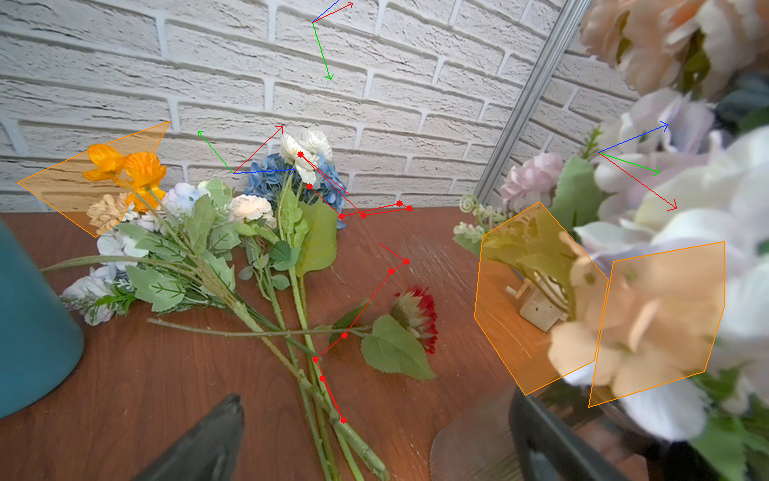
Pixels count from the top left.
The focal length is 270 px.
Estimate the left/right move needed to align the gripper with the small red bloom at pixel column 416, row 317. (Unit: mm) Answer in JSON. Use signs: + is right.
{"right_mm": 47}
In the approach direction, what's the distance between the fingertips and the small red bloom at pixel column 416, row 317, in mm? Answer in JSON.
{"value_mm": 206}
